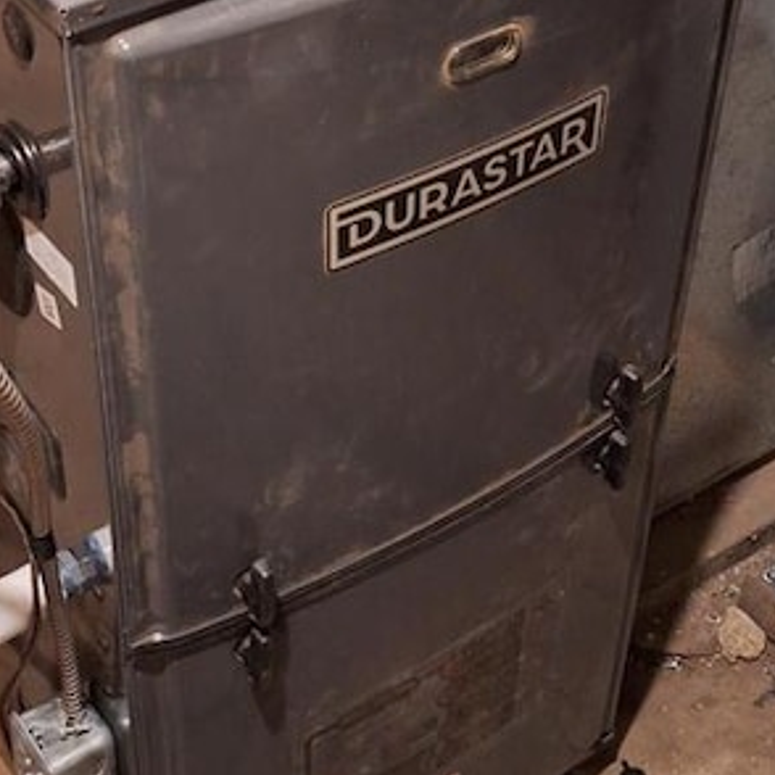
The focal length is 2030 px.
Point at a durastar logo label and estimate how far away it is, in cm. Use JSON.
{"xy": [462, 185], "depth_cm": 126.0}
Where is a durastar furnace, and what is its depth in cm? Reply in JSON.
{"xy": [338, 286], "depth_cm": 124.6}
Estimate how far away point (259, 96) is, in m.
1.150
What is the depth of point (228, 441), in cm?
126.4
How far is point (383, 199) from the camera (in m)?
1.228
